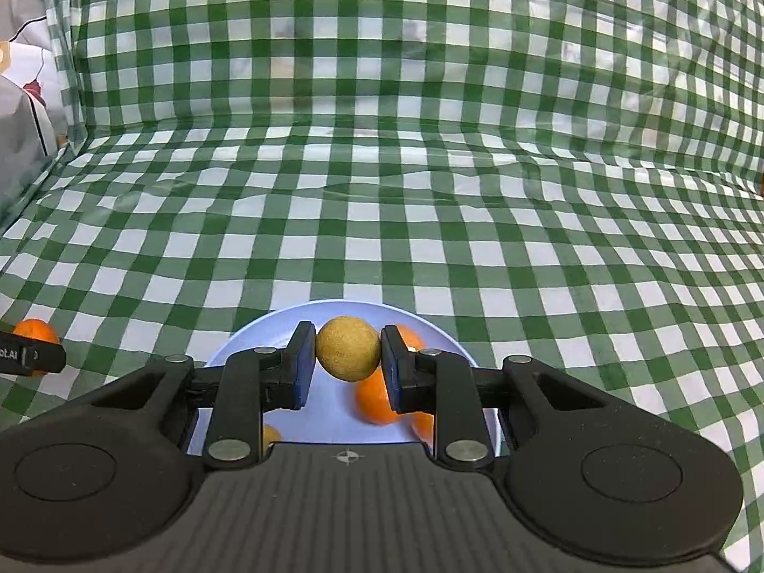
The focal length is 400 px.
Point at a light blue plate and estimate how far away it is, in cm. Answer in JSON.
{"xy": [326, 420], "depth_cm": 25.3}
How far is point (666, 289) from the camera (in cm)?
33.8
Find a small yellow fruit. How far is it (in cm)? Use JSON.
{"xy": [347, 343], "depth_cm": 13.3}
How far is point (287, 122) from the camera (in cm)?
56.8
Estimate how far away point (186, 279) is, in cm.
35.5
